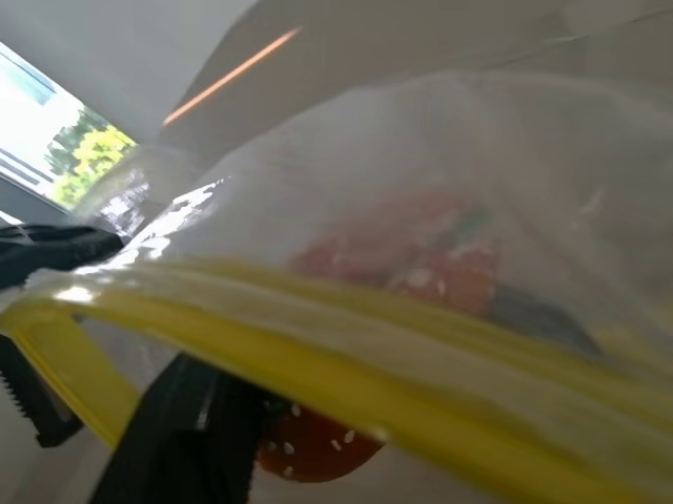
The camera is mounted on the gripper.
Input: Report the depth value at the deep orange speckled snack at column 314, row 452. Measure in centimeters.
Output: Roughly 8.2 cm from the viewpoint.
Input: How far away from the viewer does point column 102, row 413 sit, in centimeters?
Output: Looks like 10.5 cm.
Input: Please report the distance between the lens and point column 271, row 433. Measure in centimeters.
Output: The depth is 8.1 cm.
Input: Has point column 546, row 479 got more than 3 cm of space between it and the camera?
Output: Yes.
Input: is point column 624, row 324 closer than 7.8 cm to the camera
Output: No.
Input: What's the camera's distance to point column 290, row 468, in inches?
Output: Estimated at 3.3 in.
